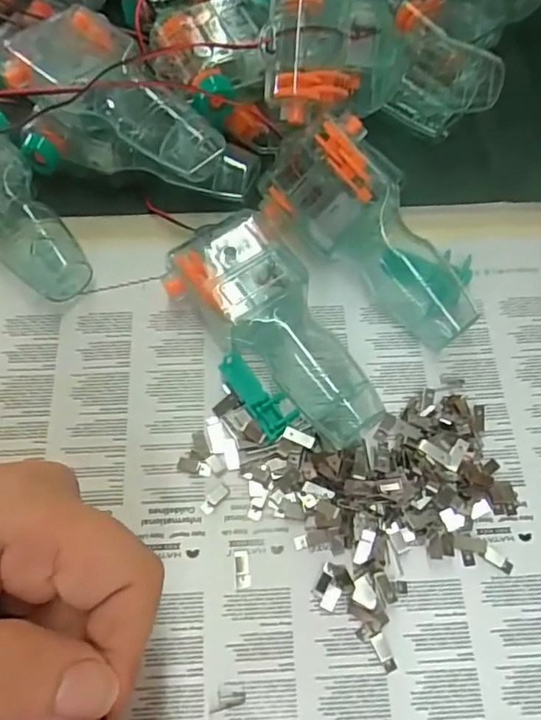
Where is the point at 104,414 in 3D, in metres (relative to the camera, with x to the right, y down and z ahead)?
(-0.076, 0.025, 0.255)

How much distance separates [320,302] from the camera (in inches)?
11.00

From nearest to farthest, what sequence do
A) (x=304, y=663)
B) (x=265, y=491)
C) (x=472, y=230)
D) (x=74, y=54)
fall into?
(x=304, y=663) → (x=265, y=491) → (x=74, y=54) → (x=472, y=230)

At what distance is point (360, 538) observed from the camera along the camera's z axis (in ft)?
0.76

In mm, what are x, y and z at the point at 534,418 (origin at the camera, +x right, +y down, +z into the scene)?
(122, 27, 256)

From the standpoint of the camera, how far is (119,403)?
0.26 meters

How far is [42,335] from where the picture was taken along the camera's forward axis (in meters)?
0.27

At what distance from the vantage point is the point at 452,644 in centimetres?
21.9

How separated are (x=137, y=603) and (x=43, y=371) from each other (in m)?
0.14

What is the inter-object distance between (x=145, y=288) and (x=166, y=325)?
0.077 ft

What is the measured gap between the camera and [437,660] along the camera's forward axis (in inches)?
8.53

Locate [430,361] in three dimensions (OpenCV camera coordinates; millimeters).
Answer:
(77, 1, 268)

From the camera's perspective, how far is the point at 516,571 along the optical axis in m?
0.23

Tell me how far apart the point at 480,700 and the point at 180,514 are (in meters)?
0.14

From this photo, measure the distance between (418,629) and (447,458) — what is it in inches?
2.73

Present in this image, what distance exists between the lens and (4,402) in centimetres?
25.4

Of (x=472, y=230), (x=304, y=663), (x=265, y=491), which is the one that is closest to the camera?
(x=304, y=663)

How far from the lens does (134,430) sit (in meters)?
0.25

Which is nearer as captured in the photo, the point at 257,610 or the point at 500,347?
the point at 257,610

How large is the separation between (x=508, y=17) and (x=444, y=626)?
356 millimetres

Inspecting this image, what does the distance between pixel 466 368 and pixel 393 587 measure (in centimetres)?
10.7

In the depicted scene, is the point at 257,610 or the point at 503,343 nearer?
the point at 257,610

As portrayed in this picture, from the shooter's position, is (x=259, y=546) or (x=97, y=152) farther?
(x=97, y=152)
